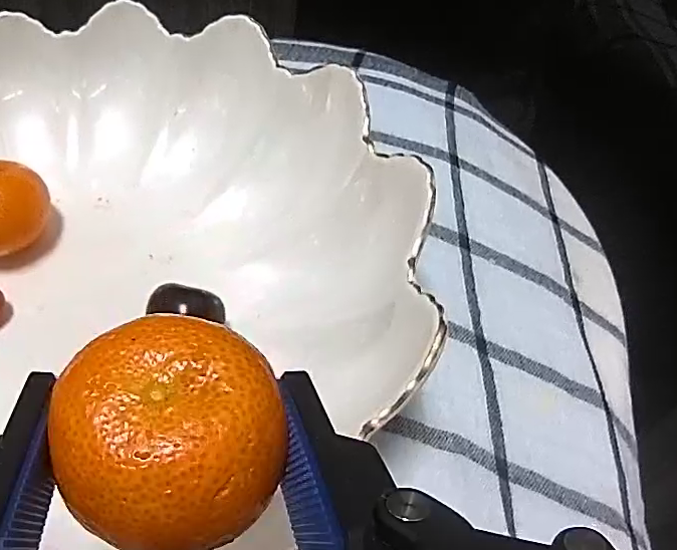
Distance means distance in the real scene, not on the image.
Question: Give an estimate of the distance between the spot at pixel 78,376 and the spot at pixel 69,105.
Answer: 22.5 cm

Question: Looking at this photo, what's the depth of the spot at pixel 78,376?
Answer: 9.6 cm

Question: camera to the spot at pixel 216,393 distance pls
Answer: 9.7 cm

